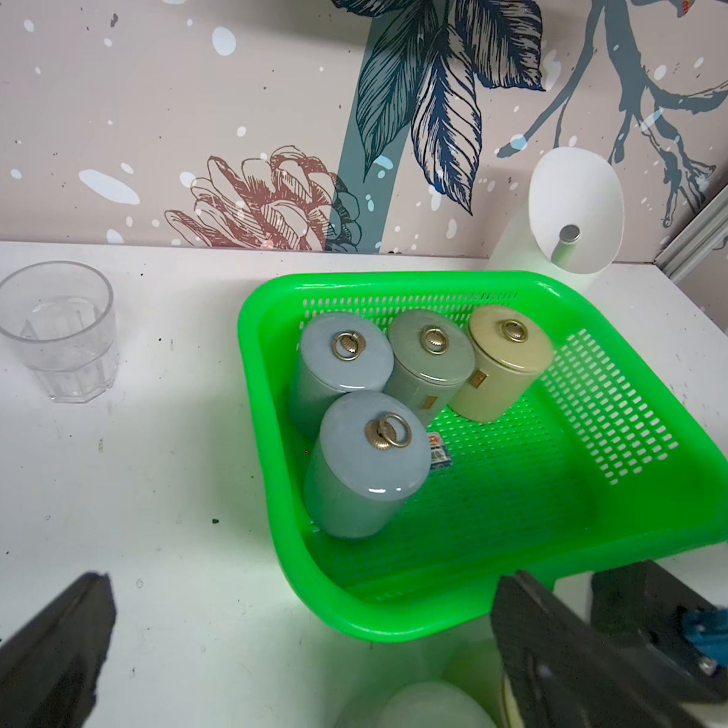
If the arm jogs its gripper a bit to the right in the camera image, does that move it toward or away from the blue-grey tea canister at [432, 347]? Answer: toward
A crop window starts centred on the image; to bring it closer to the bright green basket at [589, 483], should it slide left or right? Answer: right
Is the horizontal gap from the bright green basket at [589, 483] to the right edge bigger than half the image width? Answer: no
